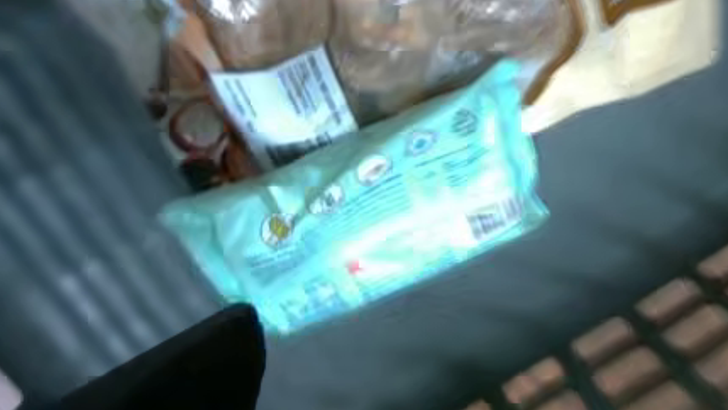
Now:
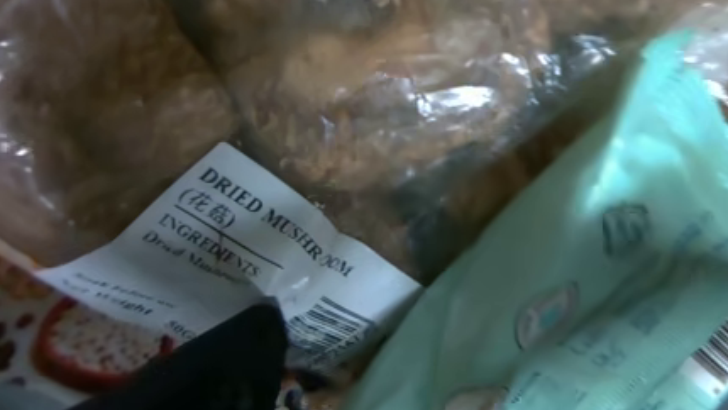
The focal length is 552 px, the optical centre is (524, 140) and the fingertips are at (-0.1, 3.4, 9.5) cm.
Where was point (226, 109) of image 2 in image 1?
[327, 34]
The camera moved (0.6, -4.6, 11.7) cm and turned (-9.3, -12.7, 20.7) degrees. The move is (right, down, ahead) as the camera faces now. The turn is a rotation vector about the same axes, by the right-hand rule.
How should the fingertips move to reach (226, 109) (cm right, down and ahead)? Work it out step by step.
Match in image 1: (327, 34)
Lens distortion: small
With the camera's turn undone = (327, 34) rotated by (9.3, 12.7, -20.7) degrees = (411, 3)
Parallax in x = 411 − 226 = 185 px
Pixels from centre = 411 − 524 = -113 px
Depth = (focal length × move right − pixels from centre × move ahead) / parallax = (552 × 0.6 − (-113) × 11.7) / 185 = (331.2 − (-1322.1)) / 185 = 1653.3 / 185 = 8.9 cm
Right of the camera = (x − centre x) × depth / focal length = (226 − 524) × 8.9 / 552 = -4.8 cm
Down from the camera = (y − centre y) × depth / focal length = (109 − 140) × 8.9 / 552 = -0.5 cm
Offset = (right, down, depth) − fingertips = (-4.8, -0.5, 8.9) − (-0.1, 3.4, 9.5) = (-4.7, -3.9, -0.6) cm
Between the fingers? no
